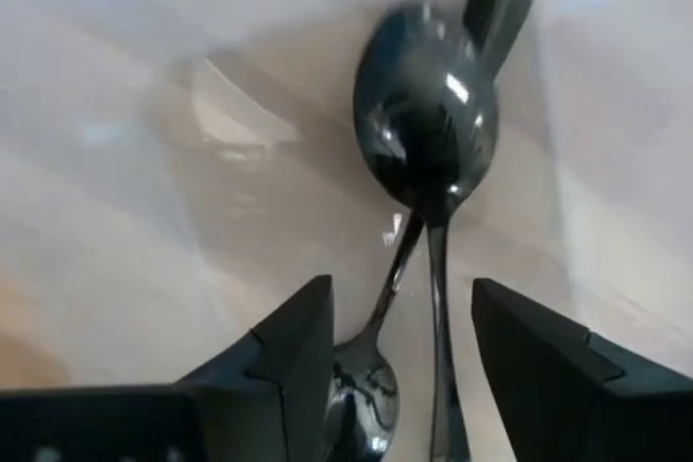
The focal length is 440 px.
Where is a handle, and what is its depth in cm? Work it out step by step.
Position in the image: (501, 23)
Endpoints: (466, 6), (519, 31)
Span in the image = sqrt((519 - 466)^2 + (31 - 6)^2) = 59 px
True span: about 1.8 cm
Distance from the camera = focal length * true span / span in the image = 440 * 1.8 / 59 = 13.4 cm
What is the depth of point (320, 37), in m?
0.13
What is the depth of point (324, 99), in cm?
13.3
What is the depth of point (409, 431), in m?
0.17
